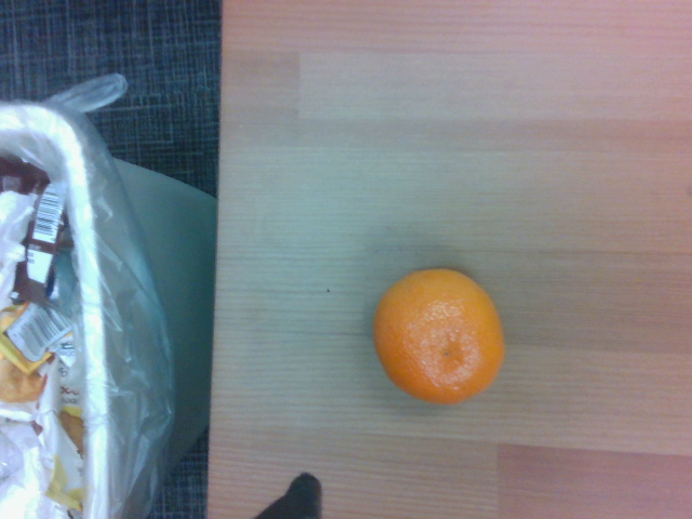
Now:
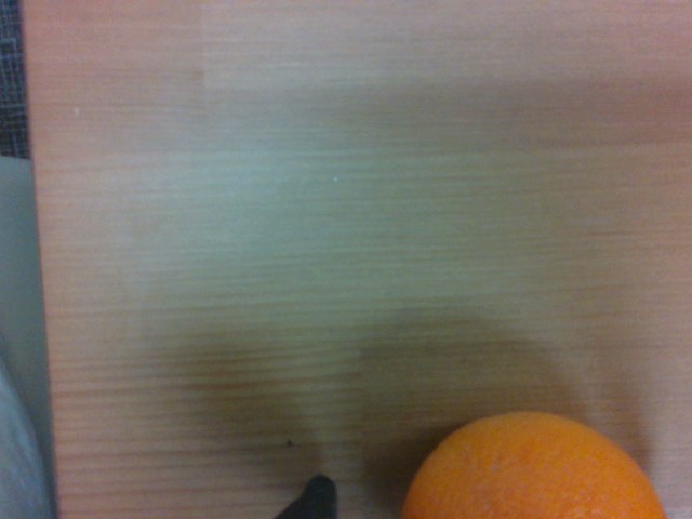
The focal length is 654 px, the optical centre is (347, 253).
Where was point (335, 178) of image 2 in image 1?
[356, 161]
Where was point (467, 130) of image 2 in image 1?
[419, 141]
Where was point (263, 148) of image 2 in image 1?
[323, 146]
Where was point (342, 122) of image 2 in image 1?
[361, 135]
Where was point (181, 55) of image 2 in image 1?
[289, 103]
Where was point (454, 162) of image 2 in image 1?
[413, 156]
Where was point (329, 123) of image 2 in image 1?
[355, 136]
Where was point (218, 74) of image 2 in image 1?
[305, 111]
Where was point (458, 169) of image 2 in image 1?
[414, 159]
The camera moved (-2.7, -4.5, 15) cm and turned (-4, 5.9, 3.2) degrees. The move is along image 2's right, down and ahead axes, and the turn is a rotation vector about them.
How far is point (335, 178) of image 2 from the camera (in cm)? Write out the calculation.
Same point in image 1: (356, 161)
Lens distortion: small
With the camera's turn undone = (356, 161) rotated by (4, -5.9, -3.2) degrees = (282, 115)
Shift in y = 115 - 178 = -63 px
Pixels from centre = 115 - 253 = -138 px
Depth = (focal length · move down - pixels from centre · move ahead) / shift = (654 · (-4.5) - (-138) · 15) / (-63) = (-2943 - (-2070)) / (-63) = -873 / (-63) = 13.9 cm
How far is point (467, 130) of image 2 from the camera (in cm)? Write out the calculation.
Same point in image 1: (419, 141)
Lens distortion: small
With the camera's turn undone = (419, 141) rotated by (4, -5.9, -3.2) degrees = (344, 92)
Shift in x = 344 - 467 = -123 px
Pixels from centre = 344 - 347 = -3 px
Depth = (focal length · move right - pixels from centre · move ahead) / shift = (654 · (-2.7) - (-3) · 15) / (-123) = (-1765.8 - (-45)) / (-123) = -1720.8 / (-123) = 14.0 cm
